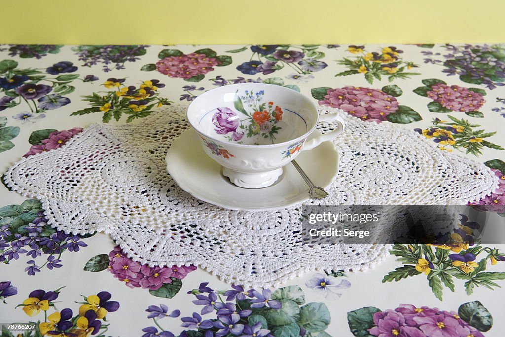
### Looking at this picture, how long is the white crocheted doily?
About 40.8 centimeters, I think.

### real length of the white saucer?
Roughly 13.8 centimeters at its longest.

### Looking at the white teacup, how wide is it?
It measures about 9.0 centimeters.

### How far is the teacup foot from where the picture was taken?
Somewhere near 60.9 centimeters.

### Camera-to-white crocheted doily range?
58.3 centimeters or so.

